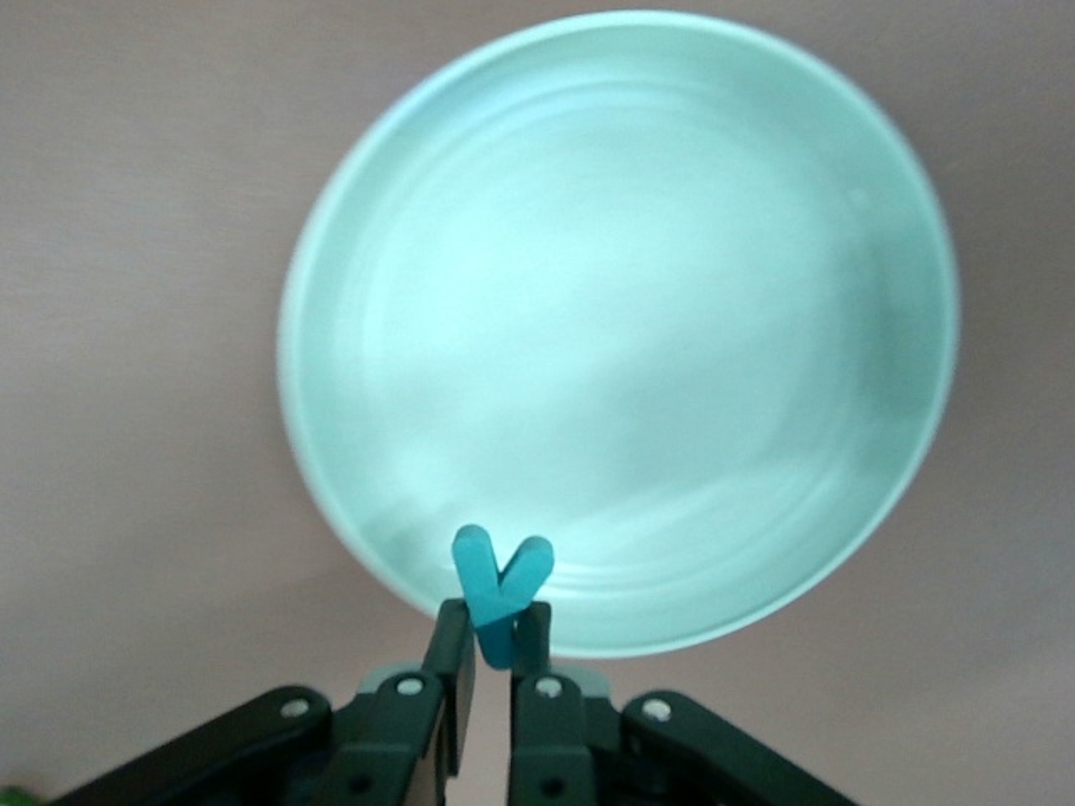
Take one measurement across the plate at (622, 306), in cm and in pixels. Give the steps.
True span ≈ 19.6 cm
Opposite edges: (304, 231), (934, 428)
Span in pixels = √((934 − 304)² + (428 − 231)²) = 660 px
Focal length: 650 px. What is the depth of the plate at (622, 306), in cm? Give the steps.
Distance from the camera = focal length × true span ÷ span in pixels = 650 × 19.6 ÷ 660 = 19.3 cm
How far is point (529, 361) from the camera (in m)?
0.209
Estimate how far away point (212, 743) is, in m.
0.102
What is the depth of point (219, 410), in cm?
21.5
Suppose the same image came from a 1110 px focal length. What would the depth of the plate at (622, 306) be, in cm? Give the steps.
Distance from the camera = focal length × true span ÷ span in pixels = 1110 × 19.6 ÷ 660 = 33.0 cm
